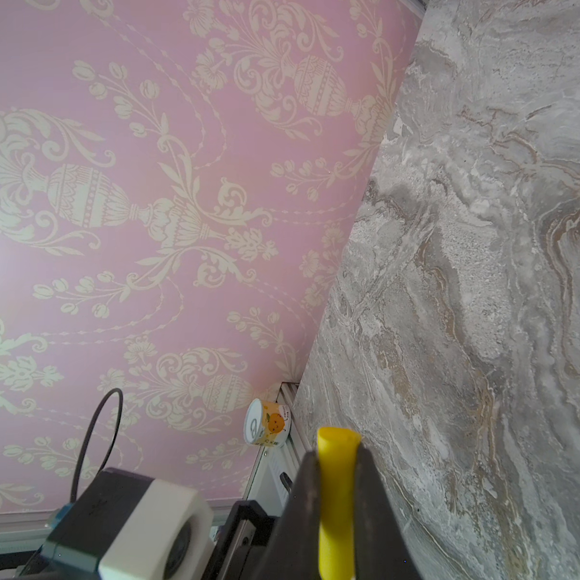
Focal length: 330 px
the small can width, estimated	8.9 cm
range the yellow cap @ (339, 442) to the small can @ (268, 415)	55.0 cm
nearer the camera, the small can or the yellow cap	The yellow cap
